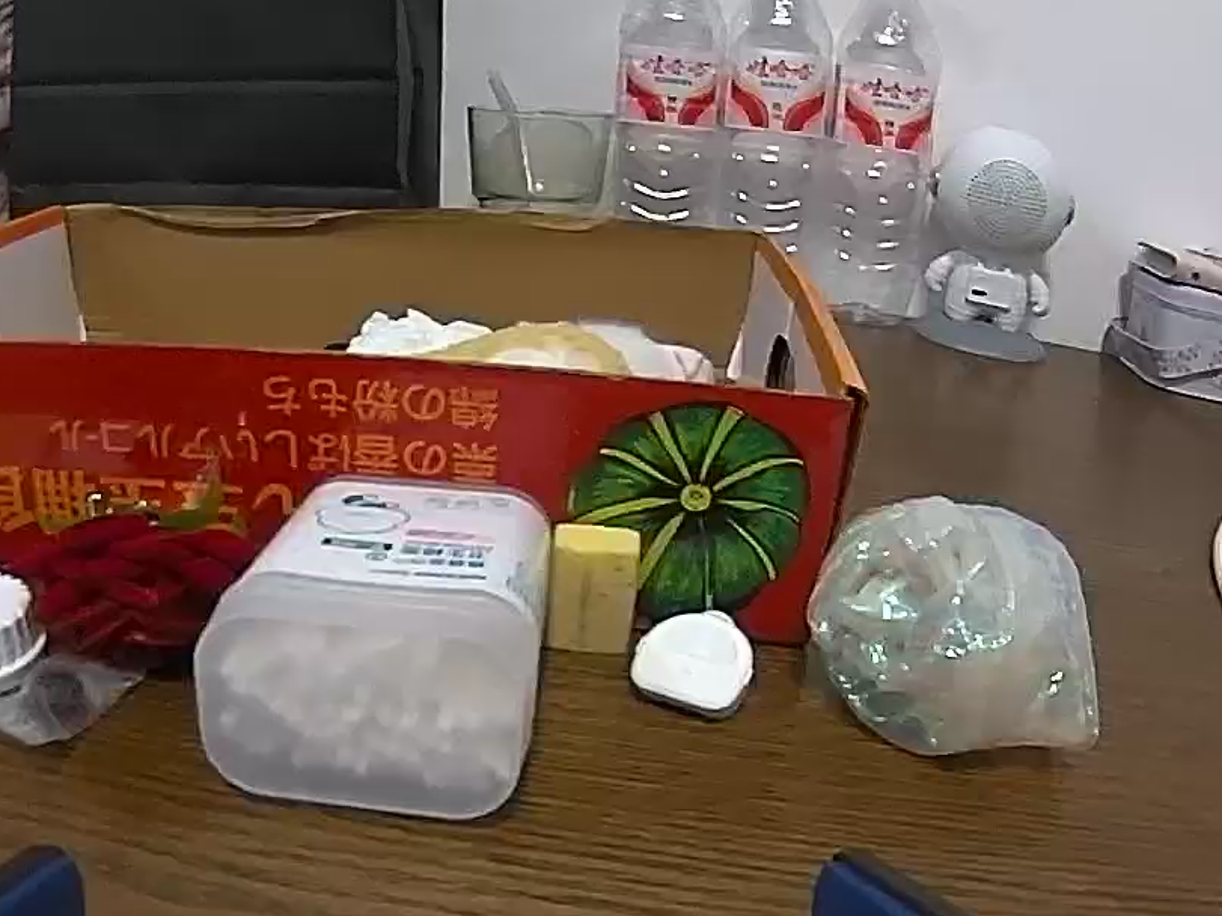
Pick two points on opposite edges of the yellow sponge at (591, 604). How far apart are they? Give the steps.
Real size: about 3.3 cm
Edge pixels: (588, 651), (597, 525)
Apparent size = sqrt((597 - 588)^2 + (651 - 525)^2) = 126 px
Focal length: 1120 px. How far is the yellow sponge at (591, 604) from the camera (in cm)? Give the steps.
Distance from the camera = focal length * real size / apparent size = 1120 * 3.3 / 126 = 29.3 cm
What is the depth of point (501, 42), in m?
0.647
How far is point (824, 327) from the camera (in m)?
0.308
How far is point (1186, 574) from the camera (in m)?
0.344
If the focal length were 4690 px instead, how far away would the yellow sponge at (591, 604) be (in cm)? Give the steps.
Distance from the camera = focal length * real size / apparent size = 4690 * 3.3 / 126 = 122.8 cm
